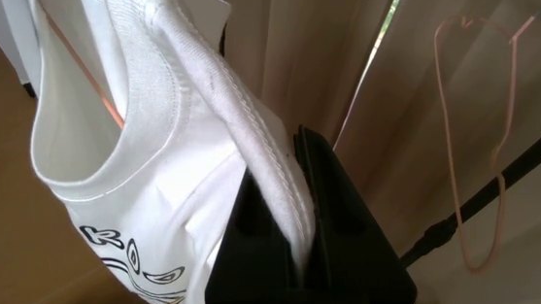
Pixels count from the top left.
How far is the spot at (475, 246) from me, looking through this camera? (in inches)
31.1 inches
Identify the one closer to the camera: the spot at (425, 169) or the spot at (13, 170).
the spot at (425, 169)
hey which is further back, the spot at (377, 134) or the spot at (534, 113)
the spot at (377, 134)
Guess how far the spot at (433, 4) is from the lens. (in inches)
24.1 inches
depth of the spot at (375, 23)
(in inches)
29.0 inches
